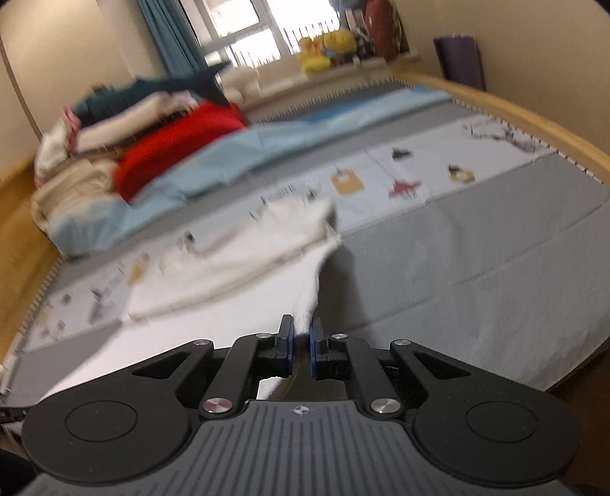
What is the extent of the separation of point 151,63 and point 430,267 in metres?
2.02

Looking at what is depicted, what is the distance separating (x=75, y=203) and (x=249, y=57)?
174.2cm

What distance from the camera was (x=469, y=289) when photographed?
341 millimetres

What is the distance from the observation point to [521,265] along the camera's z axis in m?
0.33

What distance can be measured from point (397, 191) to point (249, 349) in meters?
0.55

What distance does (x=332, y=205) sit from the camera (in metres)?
0.58

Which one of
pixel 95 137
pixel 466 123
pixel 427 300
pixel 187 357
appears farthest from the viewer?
pixel 95 137

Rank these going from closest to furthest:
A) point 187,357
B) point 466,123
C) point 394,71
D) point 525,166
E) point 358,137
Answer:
point 187,357 < point 525,166 < point 466,123 < point 358,137 < point 394,71

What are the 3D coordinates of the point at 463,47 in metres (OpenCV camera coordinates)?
(0.754, -0.976, 0.905)

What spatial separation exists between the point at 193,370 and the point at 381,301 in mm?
346

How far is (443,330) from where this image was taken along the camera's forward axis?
317 millimetres

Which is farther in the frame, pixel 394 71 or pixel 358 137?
pixel 394 71

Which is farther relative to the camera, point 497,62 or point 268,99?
point 268,99

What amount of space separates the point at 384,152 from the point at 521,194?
0.38 m

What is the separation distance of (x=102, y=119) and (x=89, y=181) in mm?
293

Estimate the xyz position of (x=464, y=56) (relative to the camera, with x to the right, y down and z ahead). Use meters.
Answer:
(0.764, -0.941, 0.933)

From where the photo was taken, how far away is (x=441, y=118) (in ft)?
2.47

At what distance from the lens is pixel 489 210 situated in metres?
0.43

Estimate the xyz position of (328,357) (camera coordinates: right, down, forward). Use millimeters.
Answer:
(9, 35, 94)

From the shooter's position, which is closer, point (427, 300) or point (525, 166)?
point (427, 300)

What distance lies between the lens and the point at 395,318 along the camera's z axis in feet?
1.17

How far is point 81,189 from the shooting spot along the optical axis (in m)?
0.98

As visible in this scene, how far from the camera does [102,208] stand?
38.48 inches
